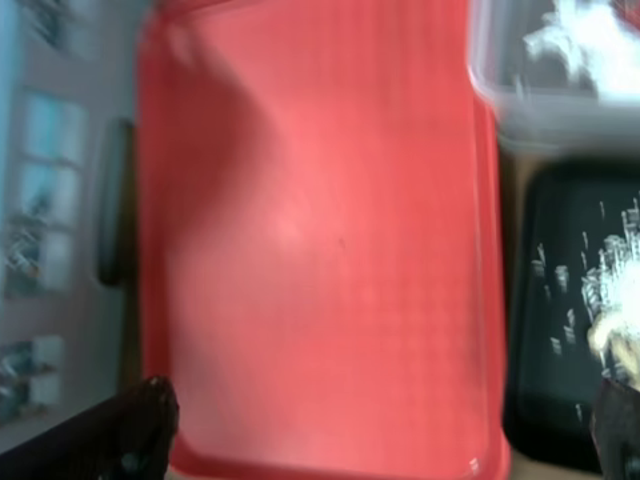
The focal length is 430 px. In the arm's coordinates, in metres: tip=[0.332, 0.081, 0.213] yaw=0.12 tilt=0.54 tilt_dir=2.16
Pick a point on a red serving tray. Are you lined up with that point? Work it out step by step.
Red serving tray: at (324, 335)
Going straight down, the gripper lands at: (465, 302)
Error right in the image ≈ -0.106 m
Error up in the image ≈ -0.029 m
Image right, in the arm's axes = (cos(yaw), sin(yaw)) = (cos(0.12), sin(0.12)) = (0.993, 0.120)
Image up, in the arm's axes = (-sin(yaw), cos(yaw)) = (-0.120, 0.993)
Move = error right × image right + error up × image up = -0.106 × (0.993, 0.120) + (-0.029) × (-0.120, 0.993) = (-0.102, -0.042) m
Target = tip + move = (0.332, 0.081) + (-0.102, -0.042) = (0.230, 0.039) m
Length of the move = √((-0.102)² + (-0.042)²) = 0.110 m
Lined up (within 0.02 m)? 0.110 ≥ 0.02, so no
